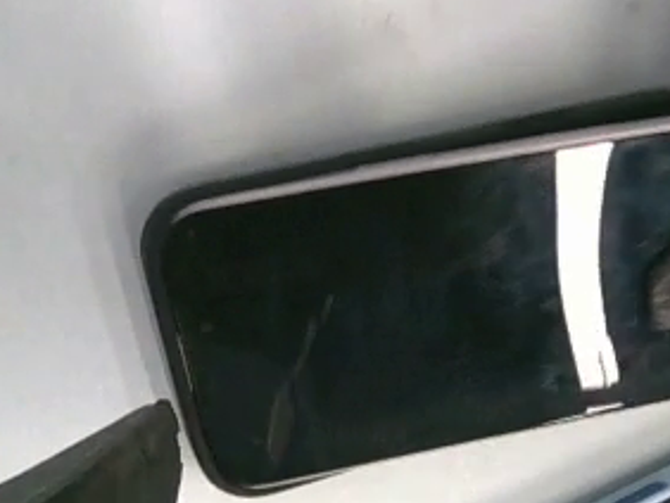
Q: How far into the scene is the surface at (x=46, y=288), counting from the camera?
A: 0.207 m
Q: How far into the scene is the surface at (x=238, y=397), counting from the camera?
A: 0.213 m
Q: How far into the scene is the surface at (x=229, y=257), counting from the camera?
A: 0.205 m
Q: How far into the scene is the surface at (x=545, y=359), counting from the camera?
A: 0.224 m
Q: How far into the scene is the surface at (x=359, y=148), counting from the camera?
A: 0.223 m
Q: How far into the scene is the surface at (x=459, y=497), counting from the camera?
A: 0.253 m
